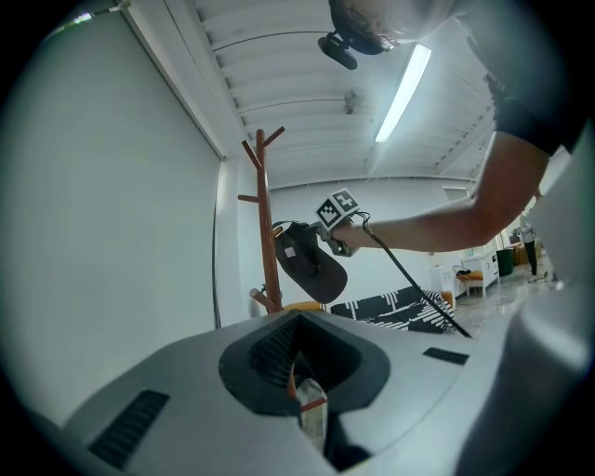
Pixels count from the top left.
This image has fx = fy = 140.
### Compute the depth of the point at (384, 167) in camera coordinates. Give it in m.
~2.59 meters

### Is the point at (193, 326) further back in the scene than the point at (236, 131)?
no

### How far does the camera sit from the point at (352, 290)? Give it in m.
~2.23 meters

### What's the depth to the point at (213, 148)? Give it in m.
~1.36 meters

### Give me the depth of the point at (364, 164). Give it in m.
~2.52 meters

